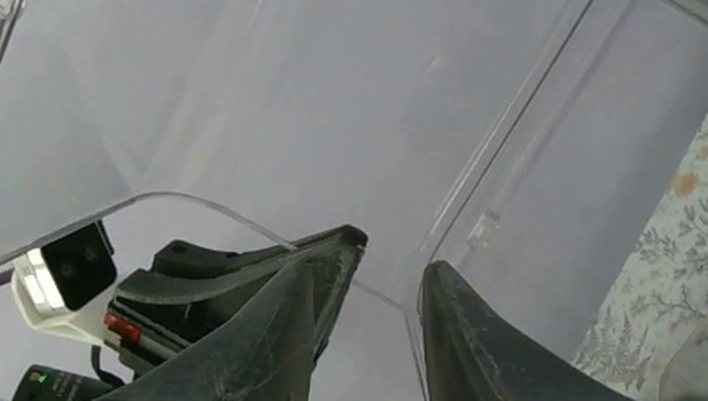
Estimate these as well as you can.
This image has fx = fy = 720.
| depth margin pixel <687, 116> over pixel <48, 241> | 0.41 m. |
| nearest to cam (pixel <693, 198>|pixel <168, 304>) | Pixel <168, 304>. |
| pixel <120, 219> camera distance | 0.74 m. |
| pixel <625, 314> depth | 0.73 m. |
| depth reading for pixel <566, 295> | 0.82 m. |
